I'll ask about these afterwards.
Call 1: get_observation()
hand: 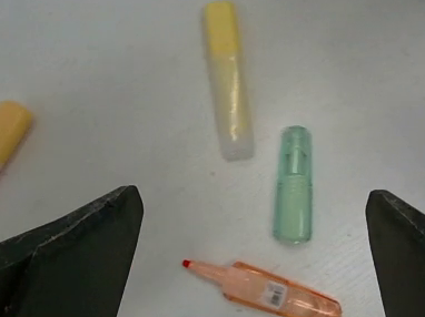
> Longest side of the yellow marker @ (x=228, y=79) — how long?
11.9 cm
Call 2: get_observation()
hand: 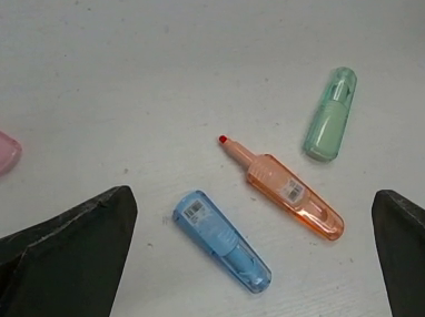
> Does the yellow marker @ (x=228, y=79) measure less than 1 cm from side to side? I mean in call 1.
no
